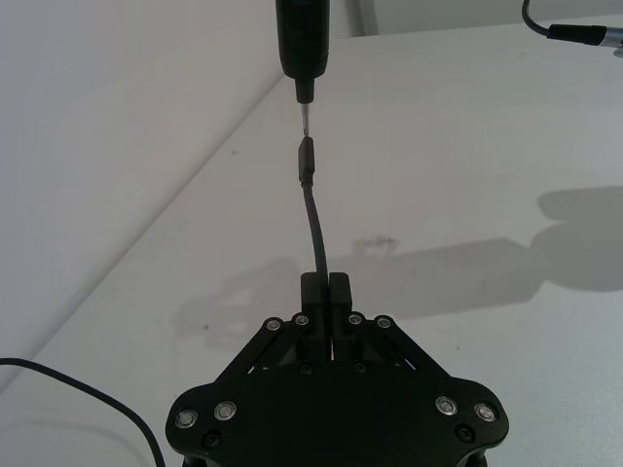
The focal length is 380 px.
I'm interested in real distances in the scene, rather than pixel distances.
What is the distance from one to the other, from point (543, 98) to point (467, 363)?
1.225ft

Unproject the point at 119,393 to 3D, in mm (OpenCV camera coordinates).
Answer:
(-172, 143, 342)

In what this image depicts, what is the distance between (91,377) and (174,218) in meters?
0.210

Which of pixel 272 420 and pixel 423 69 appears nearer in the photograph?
pixel 272 420

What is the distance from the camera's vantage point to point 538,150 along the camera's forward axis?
0.406 m

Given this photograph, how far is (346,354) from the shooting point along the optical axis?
0.456 feet

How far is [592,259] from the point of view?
302 mm

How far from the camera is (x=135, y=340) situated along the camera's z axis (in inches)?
14.92

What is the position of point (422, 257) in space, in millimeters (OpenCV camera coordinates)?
(102, 20, 348)

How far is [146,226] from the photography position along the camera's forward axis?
515mm

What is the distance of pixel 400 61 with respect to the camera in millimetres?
642

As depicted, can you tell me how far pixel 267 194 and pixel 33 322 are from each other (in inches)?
11.76

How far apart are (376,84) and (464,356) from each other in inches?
18.32

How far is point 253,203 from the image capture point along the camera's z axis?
0.470m

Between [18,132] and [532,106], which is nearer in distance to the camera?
[18,132]

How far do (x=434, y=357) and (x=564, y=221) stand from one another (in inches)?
6.83

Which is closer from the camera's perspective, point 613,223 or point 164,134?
point 613,223

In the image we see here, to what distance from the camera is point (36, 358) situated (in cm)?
40.1

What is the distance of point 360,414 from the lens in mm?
99

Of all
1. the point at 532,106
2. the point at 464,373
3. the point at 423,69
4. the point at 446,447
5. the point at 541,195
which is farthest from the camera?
the point at 423,69

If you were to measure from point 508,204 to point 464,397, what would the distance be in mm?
307

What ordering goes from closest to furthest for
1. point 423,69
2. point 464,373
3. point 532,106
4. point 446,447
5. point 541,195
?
point 446,447, point 464,373, point 541,195, point 532,106, point 423,69

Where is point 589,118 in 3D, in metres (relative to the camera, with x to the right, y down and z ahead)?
(0.313, -0.131, 0.426)
